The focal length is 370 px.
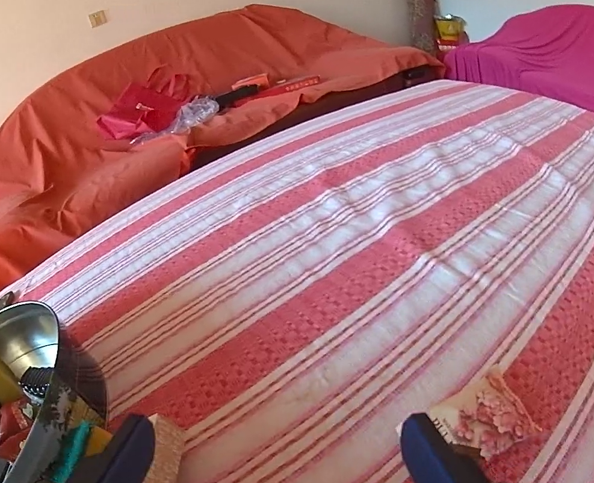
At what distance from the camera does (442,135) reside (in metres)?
0.56

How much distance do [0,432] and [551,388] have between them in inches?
16.26

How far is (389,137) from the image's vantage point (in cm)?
58.4

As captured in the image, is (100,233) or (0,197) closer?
(100,233)

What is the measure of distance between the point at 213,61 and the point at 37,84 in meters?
0.90

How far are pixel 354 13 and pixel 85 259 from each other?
268.1cm

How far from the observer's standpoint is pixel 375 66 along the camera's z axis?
1504mm

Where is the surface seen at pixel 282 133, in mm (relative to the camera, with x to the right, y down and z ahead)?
(-26, -218, 721)

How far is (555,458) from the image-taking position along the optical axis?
145mm

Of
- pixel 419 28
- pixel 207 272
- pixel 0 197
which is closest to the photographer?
pixel 207 272

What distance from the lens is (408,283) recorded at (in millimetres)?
292

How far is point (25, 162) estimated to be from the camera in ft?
3.91

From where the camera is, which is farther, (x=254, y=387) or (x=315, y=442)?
(x=254, y=387)

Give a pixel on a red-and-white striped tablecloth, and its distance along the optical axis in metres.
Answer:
(407, 246), 0.327 metres

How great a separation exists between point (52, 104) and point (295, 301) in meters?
1.57

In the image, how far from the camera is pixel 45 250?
0.86 metres

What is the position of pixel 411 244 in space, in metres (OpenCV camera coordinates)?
(0.105, 0.000, 0.328)

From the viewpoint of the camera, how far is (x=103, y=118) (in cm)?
124.3
